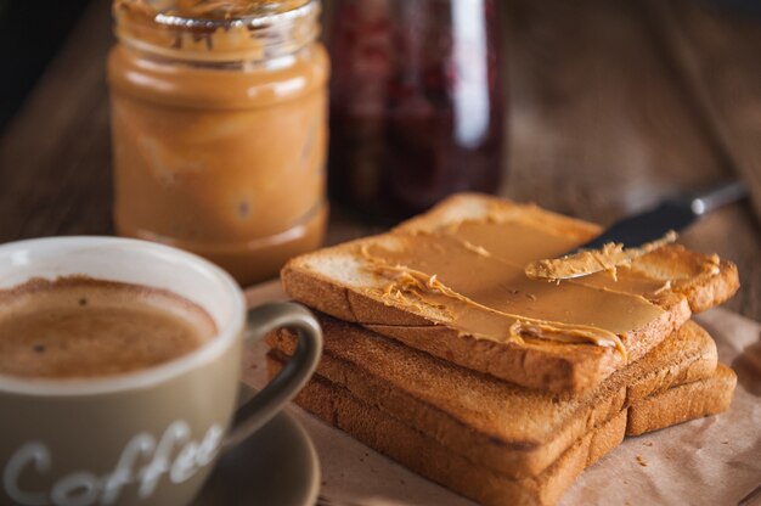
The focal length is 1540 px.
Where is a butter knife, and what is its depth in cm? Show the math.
Pixel: (637, 234)
Endpoints: (533, 277), (744, 185)
Apparent size = √((744 − 533)² + (277 − 185)²) = 230 px
Physical size ≈ 8.1 cm
Distance from the camera = focal length × physical size ÷ apparent size = 1540 × 8.1 ÷ 230 = 54.2 cm
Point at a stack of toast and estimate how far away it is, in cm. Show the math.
Pixel: (505, 347)
Endpoints: (271, 336), (734, 376)
Apparent size = √((734 − 271)² + (376 − 336)²) = 465 px
Physical size ≈ 14.2 cm
Distance from the camera = focal length × physical size ÷ apparent size = 1540 × 14.2 ÷ 465 = 47.0 cm
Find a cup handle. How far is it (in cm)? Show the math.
Pixel: (287, 374)
Endpoints: (225, 450), (302, 305)
Apparent size = √((302 − 225)² + (450 − 305)²) = 164 px
Physical size ≈ 4.5 cm
Distance from the camera = focal length × physical size ÷ apparent size = 1540 × 4.5 ÷ 164 = 42.3 cm
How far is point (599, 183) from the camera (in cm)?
69.7
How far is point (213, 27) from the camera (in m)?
0.522
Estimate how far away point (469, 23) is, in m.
0.607
